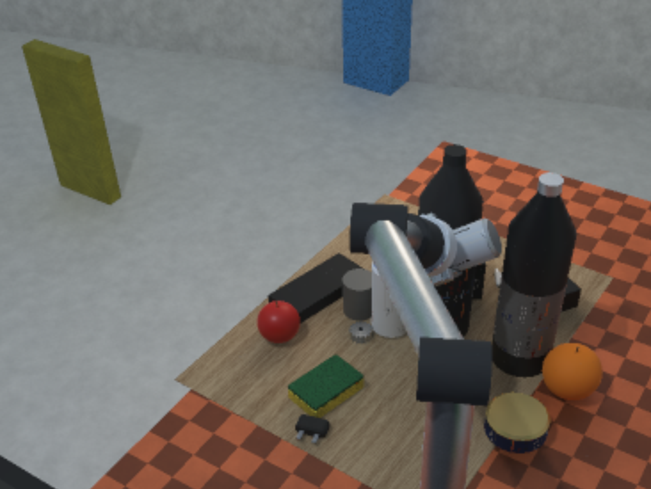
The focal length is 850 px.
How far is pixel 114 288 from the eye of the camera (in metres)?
2.824

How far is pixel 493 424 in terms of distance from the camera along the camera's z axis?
1111 mm

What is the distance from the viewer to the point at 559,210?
3.532 ft

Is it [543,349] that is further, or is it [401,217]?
[543,349]

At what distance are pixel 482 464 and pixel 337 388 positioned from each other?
0.737 feet

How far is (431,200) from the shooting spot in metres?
1.152

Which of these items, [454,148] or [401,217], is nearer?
[401,217]

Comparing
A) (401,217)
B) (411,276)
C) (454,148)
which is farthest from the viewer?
(454,148)

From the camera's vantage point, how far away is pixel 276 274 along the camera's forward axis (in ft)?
9.384

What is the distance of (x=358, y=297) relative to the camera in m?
1.300

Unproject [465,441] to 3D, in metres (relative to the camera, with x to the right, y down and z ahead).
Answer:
(0.124, 0.175, 0.746)

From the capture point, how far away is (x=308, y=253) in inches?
116.05

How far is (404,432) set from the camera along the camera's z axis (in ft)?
3.764

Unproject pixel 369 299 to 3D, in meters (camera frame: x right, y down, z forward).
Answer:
(0.067, 0.085, 1.308)

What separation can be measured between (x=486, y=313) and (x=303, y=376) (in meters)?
0.324

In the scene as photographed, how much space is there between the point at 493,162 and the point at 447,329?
3.266 ft

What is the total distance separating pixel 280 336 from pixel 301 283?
0.433ft
